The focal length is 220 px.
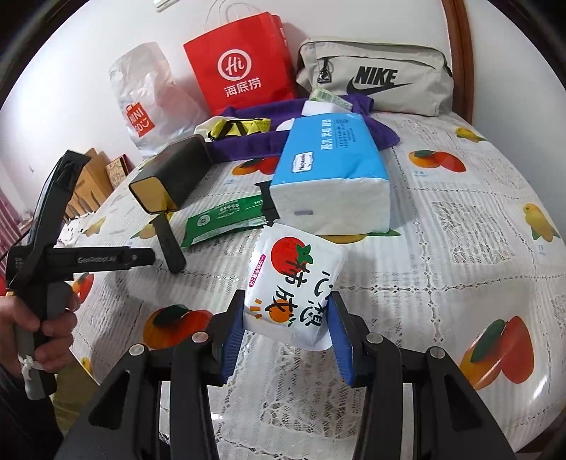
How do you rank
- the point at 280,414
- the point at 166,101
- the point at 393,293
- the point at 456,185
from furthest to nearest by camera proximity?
the point at 166,101, the point at 456,185, the point at 393,293, the point at 280,414

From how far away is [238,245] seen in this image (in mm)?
197

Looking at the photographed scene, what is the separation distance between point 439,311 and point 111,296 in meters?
0.320

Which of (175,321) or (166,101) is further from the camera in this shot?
(166,101)

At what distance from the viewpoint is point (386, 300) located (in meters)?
0.131

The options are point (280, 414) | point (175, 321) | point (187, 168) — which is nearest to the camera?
point (280, 414)

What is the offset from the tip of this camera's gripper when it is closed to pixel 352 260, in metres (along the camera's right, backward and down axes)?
(0.047, -0.030, -0.021)

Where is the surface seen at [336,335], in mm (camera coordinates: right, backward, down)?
(22, -89, 42)

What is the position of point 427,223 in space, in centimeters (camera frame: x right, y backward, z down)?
(12.4, -16.4, -1.5)

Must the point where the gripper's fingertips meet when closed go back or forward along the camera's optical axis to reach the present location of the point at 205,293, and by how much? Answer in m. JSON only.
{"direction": "forward", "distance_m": 0.040}

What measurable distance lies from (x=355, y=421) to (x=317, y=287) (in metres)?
0.083

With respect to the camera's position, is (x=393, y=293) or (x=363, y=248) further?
(x=363, y=248)

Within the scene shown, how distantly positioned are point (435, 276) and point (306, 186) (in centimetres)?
11.6

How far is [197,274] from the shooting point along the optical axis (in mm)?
185

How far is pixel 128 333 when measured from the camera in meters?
0.154

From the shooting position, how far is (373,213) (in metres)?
0.157

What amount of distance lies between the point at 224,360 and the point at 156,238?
9.00 inches

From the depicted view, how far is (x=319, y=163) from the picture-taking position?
0.154m

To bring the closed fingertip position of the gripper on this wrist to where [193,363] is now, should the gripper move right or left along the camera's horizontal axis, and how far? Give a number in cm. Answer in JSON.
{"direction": "left", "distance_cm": 3.3}

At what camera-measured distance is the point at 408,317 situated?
119mm

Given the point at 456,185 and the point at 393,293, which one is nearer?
the point at 393,293

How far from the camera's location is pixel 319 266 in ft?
0.374

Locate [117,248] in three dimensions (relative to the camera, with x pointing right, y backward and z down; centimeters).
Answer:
(-14.4, -14.3, 0.7)

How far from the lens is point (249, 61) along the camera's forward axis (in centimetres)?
37.1

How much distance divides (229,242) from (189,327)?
87mm

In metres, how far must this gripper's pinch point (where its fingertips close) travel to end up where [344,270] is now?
0.050

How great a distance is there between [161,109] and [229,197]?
1.277ft
